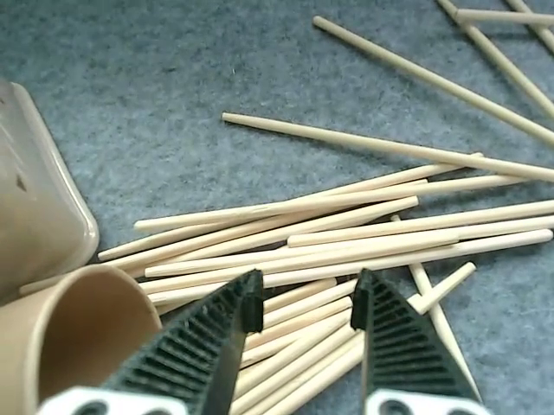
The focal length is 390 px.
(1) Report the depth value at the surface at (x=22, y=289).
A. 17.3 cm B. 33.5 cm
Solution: A
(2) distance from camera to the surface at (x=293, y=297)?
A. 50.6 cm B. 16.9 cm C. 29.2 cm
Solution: B
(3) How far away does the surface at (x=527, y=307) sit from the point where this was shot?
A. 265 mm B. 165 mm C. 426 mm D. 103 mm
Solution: B
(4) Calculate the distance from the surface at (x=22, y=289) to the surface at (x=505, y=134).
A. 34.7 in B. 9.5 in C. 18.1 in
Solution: B
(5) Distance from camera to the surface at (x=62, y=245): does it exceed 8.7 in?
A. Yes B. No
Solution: B
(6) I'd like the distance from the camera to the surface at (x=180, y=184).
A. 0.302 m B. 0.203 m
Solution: B
